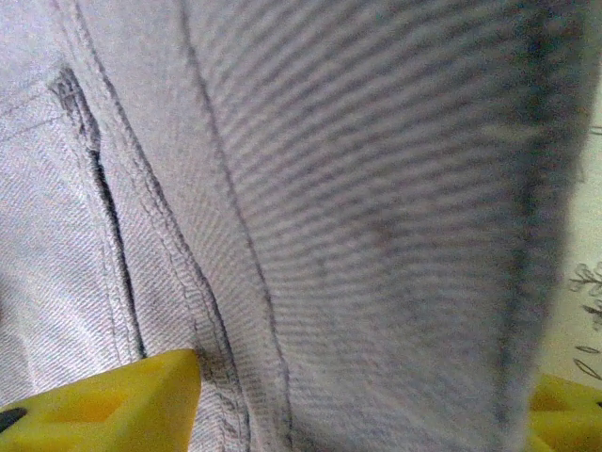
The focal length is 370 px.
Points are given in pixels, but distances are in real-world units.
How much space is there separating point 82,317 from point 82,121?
0.060 meters

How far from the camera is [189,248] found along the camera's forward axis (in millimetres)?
86

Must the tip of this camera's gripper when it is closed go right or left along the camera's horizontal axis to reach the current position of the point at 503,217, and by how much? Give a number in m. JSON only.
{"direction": "right", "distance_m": 0.026}

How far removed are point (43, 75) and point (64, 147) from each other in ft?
0.060

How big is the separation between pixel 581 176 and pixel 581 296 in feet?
0.080

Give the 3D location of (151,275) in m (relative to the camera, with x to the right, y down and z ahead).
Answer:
(-0.039, 0.013, 0.094)

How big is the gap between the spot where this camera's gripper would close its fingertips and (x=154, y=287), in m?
0.044

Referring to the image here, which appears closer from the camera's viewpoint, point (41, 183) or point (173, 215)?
point (173, 215)

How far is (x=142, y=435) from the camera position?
6.3cm

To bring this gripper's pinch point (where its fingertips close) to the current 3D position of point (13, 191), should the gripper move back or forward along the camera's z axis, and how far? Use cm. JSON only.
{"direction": "forward", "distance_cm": 2.3}

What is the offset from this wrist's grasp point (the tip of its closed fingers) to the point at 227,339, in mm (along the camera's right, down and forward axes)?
(-20, -8, -4)

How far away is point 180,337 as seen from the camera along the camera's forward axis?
0.301 feet

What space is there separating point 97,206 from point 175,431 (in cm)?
6.1

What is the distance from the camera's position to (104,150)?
92mm

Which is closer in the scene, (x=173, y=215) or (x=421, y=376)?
(x=421, y=376)

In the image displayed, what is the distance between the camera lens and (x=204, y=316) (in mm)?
87

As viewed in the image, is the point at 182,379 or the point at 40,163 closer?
the point at 182,379

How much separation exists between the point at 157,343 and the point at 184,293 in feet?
0.066

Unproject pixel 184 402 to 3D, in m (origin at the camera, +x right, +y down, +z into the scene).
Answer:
(-0.027, 0.040, 0.083)

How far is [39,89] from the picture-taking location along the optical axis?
0.314 ft

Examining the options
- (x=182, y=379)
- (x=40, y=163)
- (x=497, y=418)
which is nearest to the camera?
(x=497, y=418)

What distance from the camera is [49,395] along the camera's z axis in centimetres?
6.9

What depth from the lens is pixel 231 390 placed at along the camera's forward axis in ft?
0.298

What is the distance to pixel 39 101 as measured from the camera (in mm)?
98

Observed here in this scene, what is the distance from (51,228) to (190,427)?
0.075 metres

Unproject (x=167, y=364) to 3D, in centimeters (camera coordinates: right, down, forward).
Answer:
(-3.0, 3.0, 8.0)

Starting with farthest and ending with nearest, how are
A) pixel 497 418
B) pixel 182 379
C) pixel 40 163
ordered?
pixel 40 163, pixel 182 379, pixel 497 418
